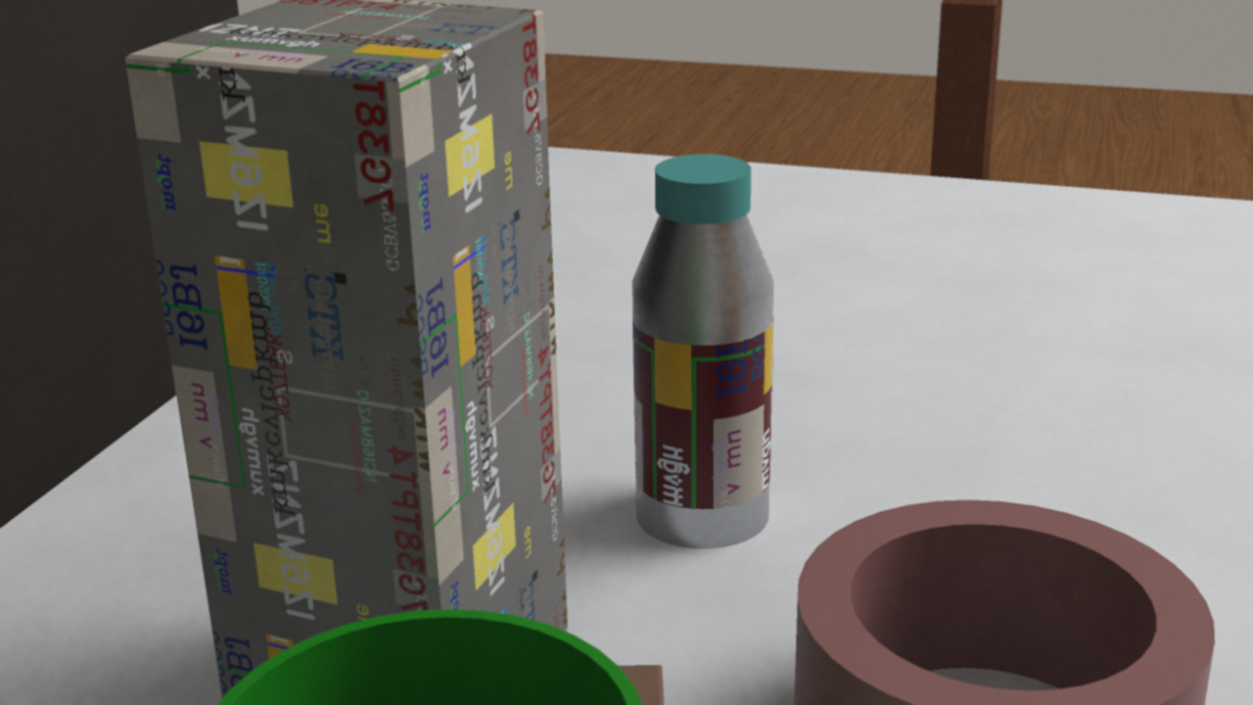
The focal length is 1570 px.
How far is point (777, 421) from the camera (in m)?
0.60
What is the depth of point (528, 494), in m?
0.42
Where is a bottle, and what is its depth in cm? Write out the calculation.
Position in the image: (703, 359)
Endpoints: (702, 155), (702, 548)
Size in pixels = 548 − 155 = 393 px
True size ≈ 12.8 cm
Depth = focal length × true size / size in pixels = 1570 × 12.8 / 393 = 51.1 cm
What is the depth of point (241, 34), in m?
0.36
